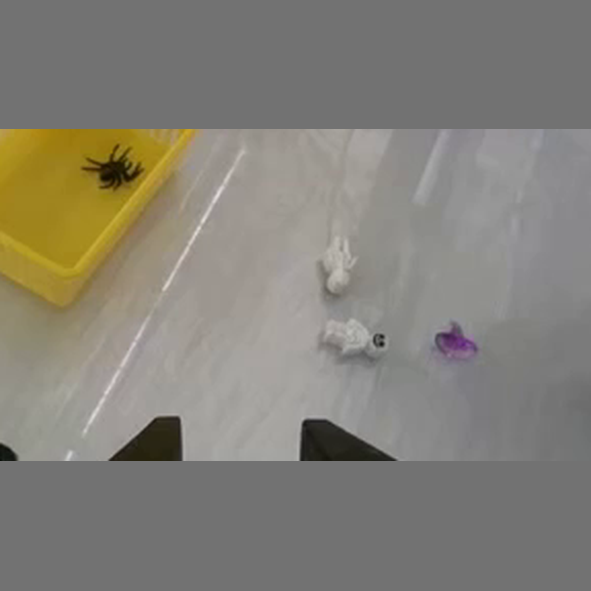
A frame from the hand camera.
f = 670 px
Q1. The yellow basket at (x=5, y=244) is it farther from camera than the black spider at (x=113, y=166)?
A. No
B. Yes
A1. A.

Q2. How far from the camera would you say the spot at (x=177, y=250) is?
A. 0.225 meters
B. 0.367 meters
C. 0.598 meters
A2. B.

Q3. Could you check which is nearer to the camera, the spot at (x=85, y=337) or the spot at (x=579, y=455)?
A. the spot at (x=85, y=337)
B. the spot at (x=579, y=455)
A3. A.

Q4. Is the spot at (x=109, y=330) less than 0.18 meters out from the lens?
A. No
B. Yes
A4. A.

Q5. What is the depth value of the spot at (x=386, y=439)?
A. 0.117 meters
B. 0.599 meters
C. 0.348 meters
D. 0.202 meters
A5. C.

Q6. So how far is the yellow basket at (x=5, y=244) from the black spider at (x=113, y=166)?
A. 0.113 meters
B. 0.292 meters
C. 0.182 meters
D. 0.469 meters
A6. A.

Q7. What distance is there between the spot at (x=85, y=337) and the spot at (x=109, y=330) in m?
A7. 0.013 meters

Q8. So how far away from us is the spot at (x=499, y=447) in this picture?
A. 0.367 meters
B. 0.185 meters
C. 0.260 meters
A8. A.

